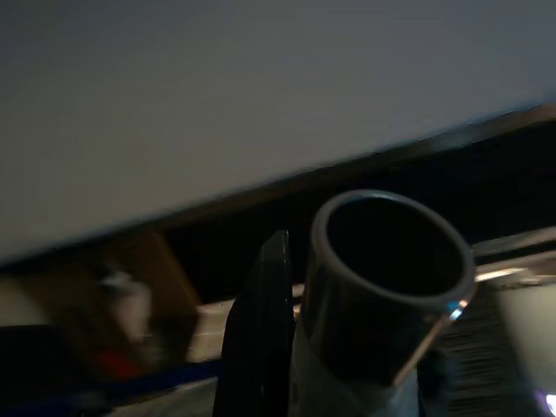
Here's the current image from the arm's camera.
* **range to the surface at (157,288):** 82 cm.
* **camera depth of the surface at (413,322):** 5 cm.
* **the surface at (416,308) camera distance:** 5 cm.
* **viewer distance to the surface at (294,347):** 6 cm.
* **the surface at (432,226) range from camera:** 6 cm.
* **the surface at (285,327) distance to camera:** 7 cm.
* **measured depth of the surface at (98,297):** 79 cm.
